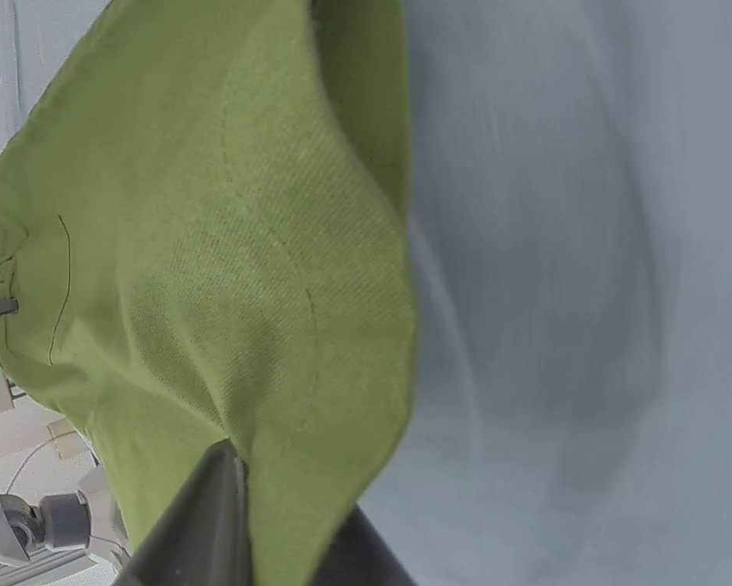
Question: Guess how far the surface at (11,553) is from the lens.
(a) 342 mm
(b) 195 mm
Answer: (a)

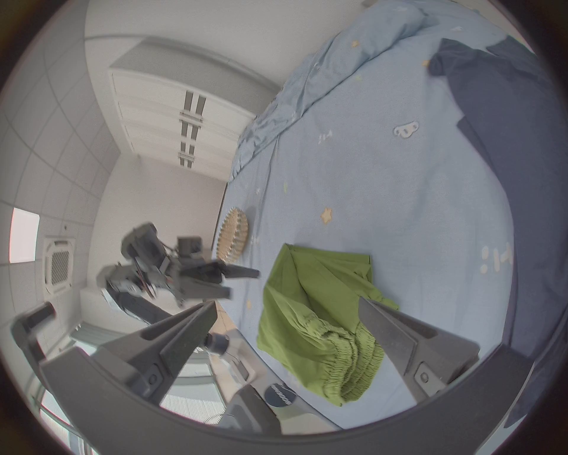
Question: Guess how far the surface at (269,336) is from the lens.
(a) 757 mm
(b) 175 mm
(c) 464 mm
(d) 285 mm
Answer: (d)

